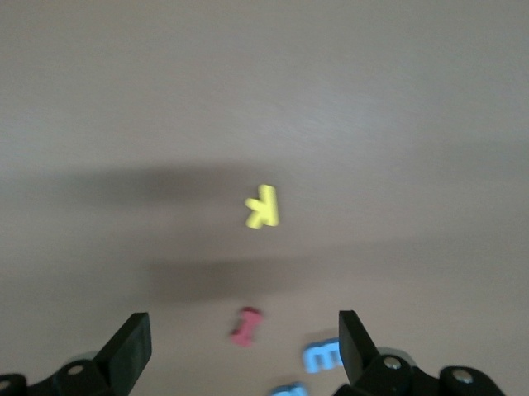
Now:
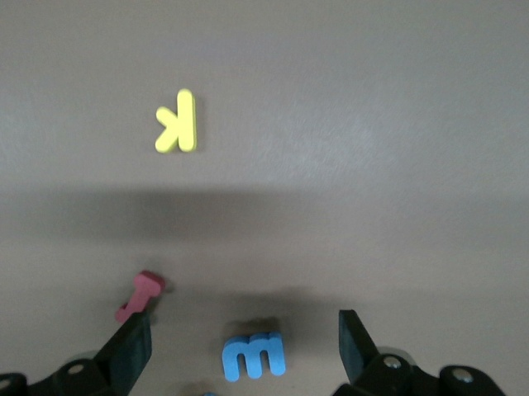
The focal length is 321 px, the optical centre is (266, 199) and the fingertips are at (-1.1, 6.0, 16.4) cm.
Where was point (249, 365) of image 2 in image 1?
[322, 361]
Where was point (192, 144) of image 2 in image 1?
[274, 221]
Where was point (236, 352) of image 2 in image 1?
[313, 354]
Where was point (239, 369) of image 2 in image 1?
[316, 364]
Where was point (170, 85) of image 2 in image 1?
[252, 182]
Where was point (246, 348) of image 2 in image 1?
[320, 350]
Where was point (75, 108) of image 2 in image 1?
[187, 204]
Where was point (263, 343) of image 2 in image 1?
[332, 345]
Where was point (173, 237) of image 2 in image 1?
[266, 283]
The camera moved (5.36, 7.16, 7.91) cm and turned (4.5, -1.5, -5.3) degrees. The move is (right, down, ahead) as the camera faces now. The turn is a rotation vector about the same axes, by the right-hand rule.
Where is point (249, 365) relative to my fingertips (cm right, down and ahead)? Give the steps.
Match in image 1: (322, 361)
Lens distortion: small
With the camera's turn undone = (322, 361) rotated by (-4.5, 1.5, 5.3) degrees = (316, 400)
Disparity in x = 316 - 249 = 67 px
Pixels from centre = 316 - 266 = 50 px
Depth = (focal length · move right - pixels from centre · move ahead) / disparity = (321 · 5.36 - 50 · 7.91) / 67 = (1720.56 - 395.5) / 67 = 1325.06 / 67 = 19.8 cm
Right of the camera = (x - centre x) · depth / focal length = (249 - 266) · 19.8 / 321 = -1.0 cm
Down from the camera = (y - centre y) · depth / focal length = (365 - 199) · 19.8 / 321 = 10.2 cm
From the fingertips = (right, down, depth) - fingertips = (-1.0, 10.2, 19.8) - (-1.1, 6.0, 16.4) = (0.1, 4.2, 3.4) cm
Would closing now pinch that exact spot? no
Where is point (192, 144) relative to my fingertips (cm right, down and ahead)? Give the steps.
Match in image 1: (274, 221)
Lens distortion: small
With the camera's turn undone = (274, 221) rotated by (-4.5, 1.5, 5.3) degrees = (279, 248)
Disparity in y = 248 - 144 = 104 px
Pixels from centre = 248 - 199 = 49 px
Depth = (focal length · move down - pixels from centre · move ahead) / disparity = (321 · 7.16 - 49 · 7.91) / 104 = (2298.36 - 387.59) / 104 = 1910.77 / 104 = 18.4 cm
Right of the camera = (x - centre x) · depth / focal length = (192 - 266) · 18.4 / 321 = -4.2 cm
Down from the camera = (y - centre y) · depth / focal length = (144 - 199) · 18.4 / 321 = -3.2 cm
From the fingertips = (right, down, depth) - fingertips = (-4.2, -3.2, 18.4) - (-1.1, 6.0, 16.4) = (-3.1, -9.2, 2.0) cm
Would closing now pinch that exact spot? no
